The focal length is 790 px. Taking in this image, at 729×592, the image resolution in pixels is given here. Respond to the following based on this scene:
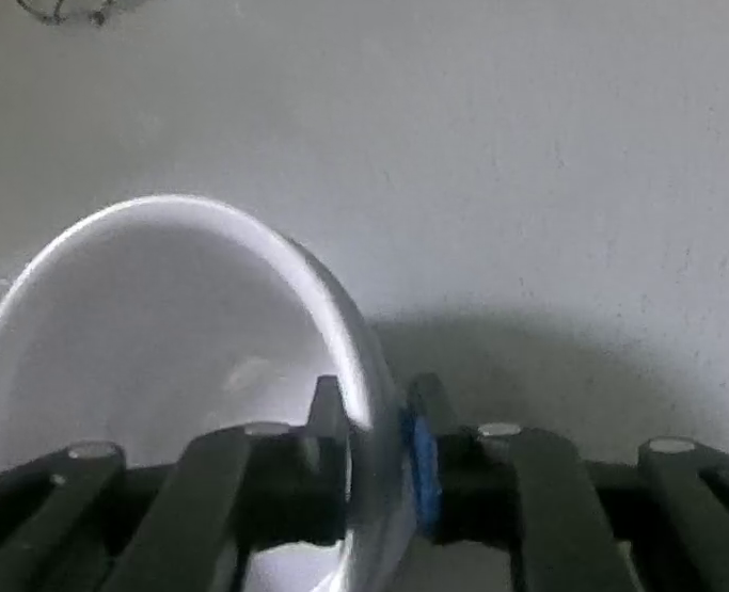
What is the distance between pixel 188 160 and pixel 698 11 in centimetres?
16.7

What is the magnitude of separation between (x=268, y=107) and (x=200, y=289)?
0.092m

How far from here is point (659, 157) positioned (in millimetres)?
179

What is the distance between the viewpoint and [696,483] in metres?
0.081

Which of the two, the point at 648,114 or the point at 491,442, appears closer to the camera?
the point at 491,442

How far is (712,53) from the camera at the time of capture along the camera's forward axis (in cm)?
17.7

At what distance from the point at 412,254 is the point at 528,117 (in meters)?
0.047

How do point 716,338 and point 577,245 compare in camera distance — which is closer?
point 716,338

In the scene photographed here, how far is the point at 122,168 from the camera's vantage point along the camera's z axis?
0.888ft

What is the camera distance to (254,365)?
0.187 meters

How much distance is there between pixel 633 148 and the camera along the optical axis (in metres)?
0.183

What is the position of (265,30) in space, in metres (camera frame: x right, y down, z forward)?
(-0.034, -0.090, 0.254)

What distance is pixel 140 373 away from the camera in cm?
18.6

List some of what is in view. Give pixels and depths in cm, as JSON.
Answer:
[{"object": "top bowl", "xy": [165, 338], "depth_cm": 18.3}]

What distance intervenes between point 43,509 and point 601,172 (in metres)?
0.152

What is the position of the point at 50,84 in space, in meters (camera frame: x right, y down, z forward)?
(-0.135, -0.088, 0.309)

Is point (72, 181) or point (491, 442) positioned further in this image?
point (72, 181)

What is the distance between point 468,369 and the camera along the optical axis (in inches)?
7.48
